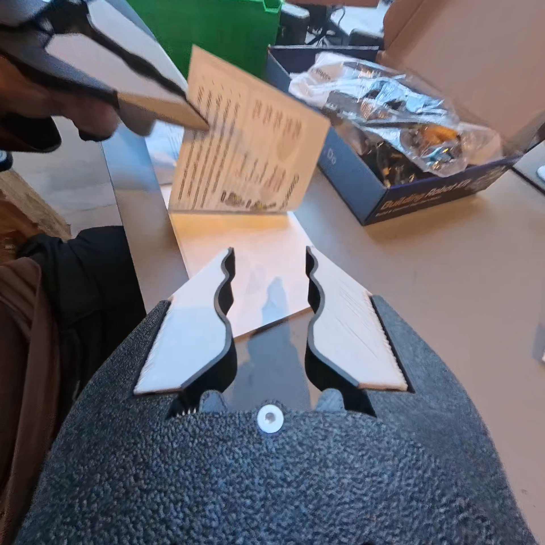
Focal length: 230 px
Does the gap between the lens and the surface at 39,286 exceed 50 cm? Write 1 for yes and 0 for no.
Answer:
0
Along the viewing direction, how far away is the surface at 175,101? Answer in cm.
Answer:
17.2 cm
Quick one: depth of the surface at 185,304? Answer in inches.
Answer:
3.5 in
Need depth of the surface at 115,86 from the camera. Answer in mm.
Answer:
156 mm
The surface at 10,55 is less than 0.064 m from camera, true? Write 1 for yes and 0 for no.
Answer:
0
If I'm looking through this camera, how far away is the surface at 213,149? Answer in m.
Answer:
0.203 m
